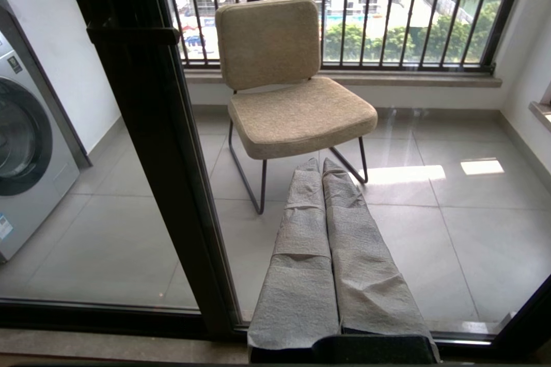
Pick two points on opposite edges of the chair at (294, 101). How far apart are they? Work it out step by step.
True size ≈ 60.3 cm
Edge pixels: (228, 111), (354, 93)
Size in the image = √((354 − 228)² + (111 − 93)²) = 127 px
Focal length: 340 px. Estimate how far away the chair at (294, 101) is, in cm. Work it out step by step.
Distance = focal length × true size / size in the image = 340 × 60.3 / 127 = 161.4 cm
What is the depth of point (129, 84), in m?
0.511
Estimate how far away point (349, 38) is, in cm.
201.3
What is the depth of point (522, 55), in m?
1.851
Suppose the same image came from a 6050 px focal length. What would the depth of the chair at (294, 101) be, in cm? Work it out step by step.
Distance = focal length × true size / size in the image = 6050 × 60.3 / 127 = 2872.6 cm
